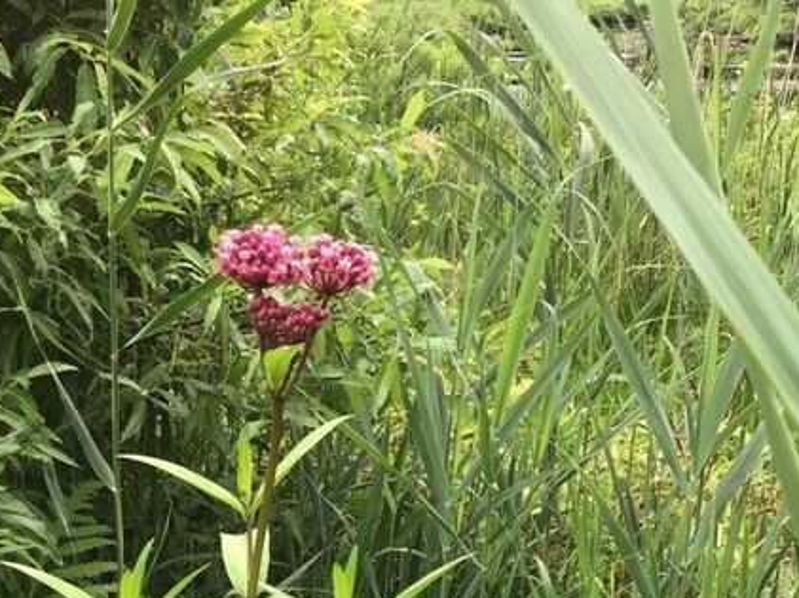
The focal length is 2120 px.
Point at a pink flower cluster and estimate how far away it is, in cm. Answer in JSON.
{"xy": [291, 268], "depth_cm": 97.4}
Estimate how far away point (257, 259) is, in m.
0.977
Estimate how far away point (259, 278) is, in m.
0.977
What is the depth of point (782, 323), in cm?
59.9
